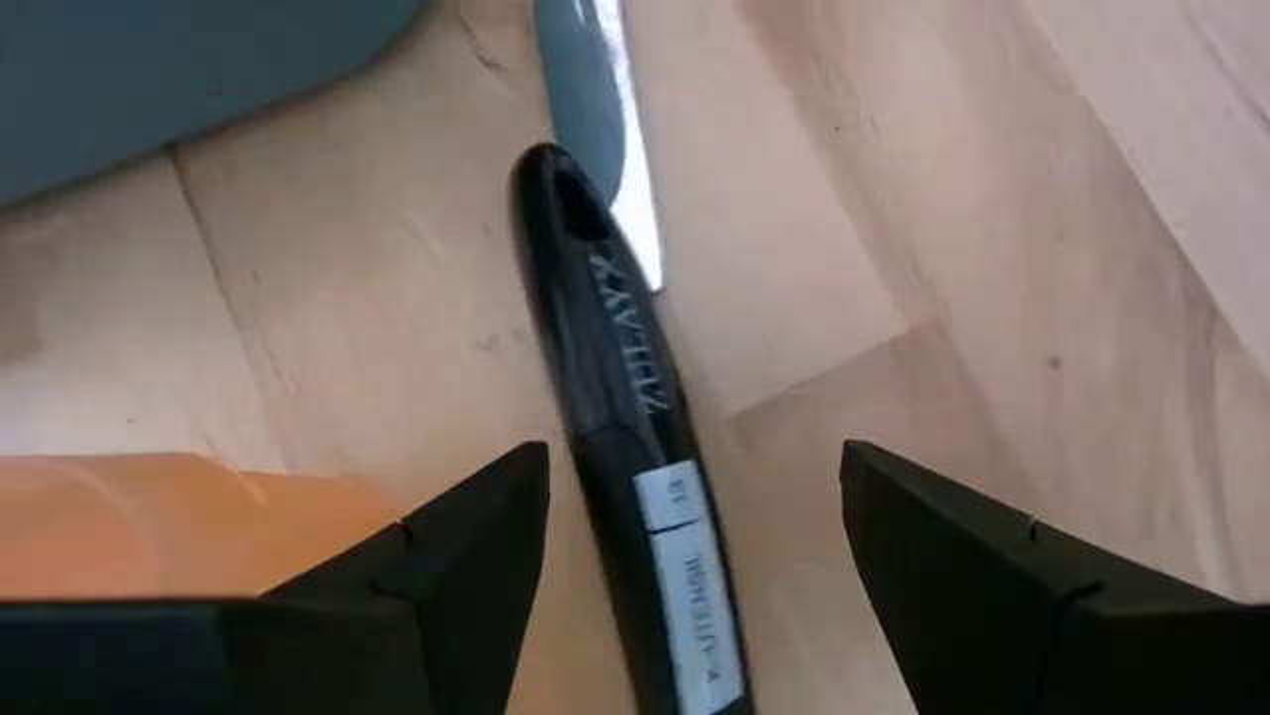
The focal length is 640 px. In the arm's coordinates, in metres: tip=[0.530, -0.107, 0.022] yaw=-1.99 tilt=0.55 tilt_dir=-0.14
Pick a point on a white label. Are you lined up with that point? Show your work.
White label: pixel (689, 582)
Going straight down, the gripper lands at: (699, 475)
Offset right in the image ~ -0.001 m
Offset up in the image ~ -0.017 m
Image right, in the arm's axes = (cos(yaw), sin(yaw)) = (cos(-1.99), sin(-1.99)) = (-0.407, -0.913)
Image up, in the arm's axes = (-sin(yaw), cos(yaw)) = (0.913, -0.407)
Move = offset right * image right + offset up * image up = -0.001 * (-0.407, -0.913) + (-0.017) * (0.913, -0.407) = (-0.015, 0.008) m
Target = tip + move = (0.530, -0.107) + (-0.015, 0.008) = (0.515, -0.099) m
Length of the move = sqrt((-0.015)**2 + 0.008**2) = 0.017 m
Lined up (within 0.02 m)? 0.017 < 0.02, so yes
